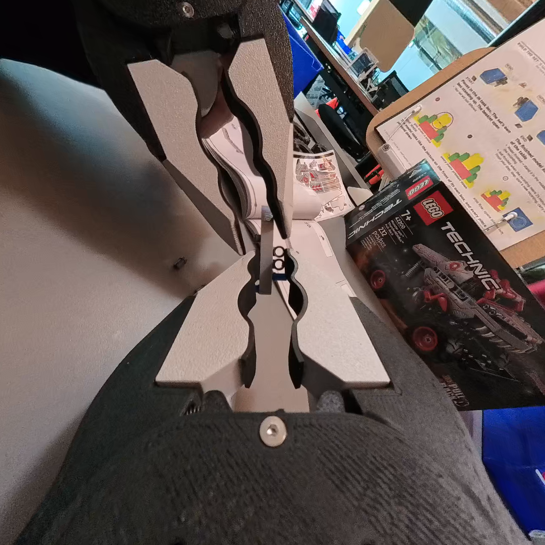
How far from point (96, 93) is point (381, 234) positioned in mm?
342

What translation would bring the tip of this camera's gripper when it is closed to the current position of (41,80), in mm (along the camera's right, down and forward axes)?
(-175, -131, 20)

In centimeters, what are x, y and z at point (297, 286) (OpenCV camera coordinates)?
(1.1, 0.6, 10.1)

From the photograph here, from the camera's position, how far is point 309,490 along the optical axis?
42 millimetres

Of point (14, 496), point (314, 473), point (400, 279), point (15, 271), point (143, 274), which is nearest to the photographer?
point (314, 473)

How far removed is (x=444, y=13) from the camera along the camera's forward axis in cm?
458.8

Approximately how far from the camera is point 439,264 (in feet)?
0.914

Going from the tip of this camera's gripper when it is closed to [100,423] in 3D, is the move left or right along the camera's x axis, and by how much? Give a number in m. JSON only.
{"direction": "left", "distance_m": 0.041}

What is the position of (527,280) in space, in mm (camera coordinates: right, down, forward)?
(645, 19, 578)

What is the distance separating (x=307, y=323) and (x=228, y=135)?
301 mm

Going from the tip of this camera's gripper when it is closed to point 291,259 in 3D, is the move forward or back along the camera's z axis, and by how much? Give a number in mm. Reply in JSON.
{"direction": "back", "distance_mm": 33}

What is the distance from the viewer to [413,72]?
4659 mm

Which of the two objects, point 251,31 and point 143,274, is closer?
point 251,31

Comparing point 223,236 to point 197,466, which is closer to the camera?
point 197,466

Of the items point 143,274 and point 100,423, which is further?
point 143,274

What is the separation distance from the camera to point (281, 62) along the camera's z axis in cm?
12.0

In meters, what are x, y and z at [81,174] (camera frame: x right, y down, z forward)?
(-0.131, -0.067, 0.156)

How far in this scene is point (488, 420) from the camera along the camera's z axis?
0.345 meters

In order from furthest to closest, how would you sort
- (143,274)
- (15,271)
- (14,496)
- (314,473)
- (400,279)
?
(400,279) → (143,274) → (15,271) → (14,496) → (314,473)

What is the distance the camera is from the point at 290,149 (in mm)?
131

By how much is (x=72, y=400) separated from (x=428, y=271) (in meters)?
0.345

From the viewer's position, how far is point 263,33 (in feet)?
0.379

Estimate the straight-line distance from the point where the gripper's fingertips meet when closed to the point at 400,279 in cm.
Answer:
23.6

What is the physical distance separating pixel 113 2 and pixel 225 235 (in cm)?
10.6

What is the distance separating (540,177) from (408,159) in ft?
0.589

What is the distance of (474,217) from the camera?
1.169 feet

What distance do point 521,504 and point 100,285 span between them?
48.6 centimetres
